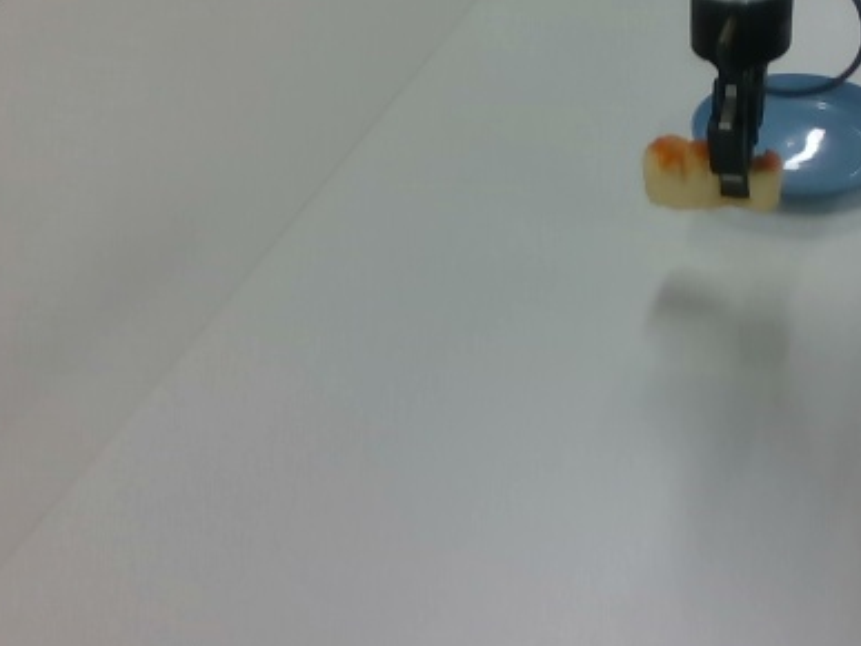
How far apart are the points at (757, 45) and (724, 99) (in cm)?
4.7
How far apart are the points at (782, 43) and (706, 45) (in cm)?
5.4
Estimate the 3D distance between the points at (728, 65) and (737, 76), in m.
0.01
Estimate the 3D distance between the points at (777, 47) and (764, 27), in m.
0.02
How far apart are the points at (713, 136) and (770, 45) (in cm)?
7.7
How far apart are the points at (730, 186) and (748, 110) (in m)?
0.07
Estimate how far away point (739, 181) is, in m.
1.05
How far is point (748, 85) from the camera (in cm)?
100.1
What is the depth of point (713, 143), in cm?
100.0
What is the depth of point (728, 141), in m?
0.99
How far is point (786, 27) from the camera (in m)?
0.98
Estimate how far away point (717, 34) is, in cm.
97.4
